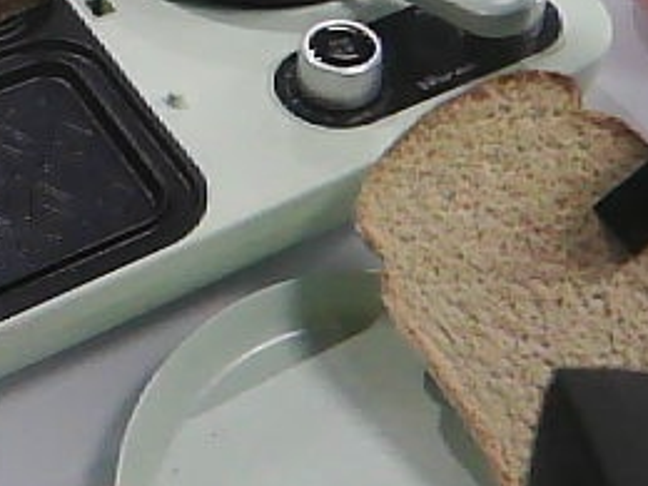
How much distance separates the camera from the spot at [457, 340]?

That's 16.3 inches.

Tell me if the spot at [188, 18] is beyond 49 inches from the camera. (yes/no)

No

Give me the range from the camera to the spot at [522, 125].

It's about 16.8 inches away.

What's the z-distance of the spot at [163, 437] from the camera?

It's roughly 17.2 inches from the lens.

What's the range from the camera to the spot at [350, 335]?

18.7 inches from the camera.

Give an estimate of the distance between the spot at [21, 347] and the spot at [188, 18].

Around 6.6 inches, point to point.

Is the spot at [21, 347] nearer than 7 inches to the camera or not? (yes/no)

No

